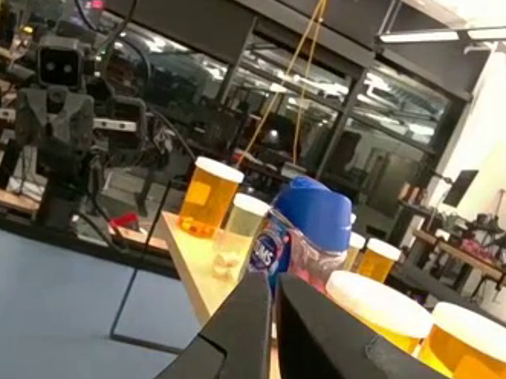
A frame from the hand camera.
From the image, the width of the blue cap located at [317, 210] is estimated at 5 centimeters.
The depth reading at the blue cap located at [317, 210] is 30 centimeters.
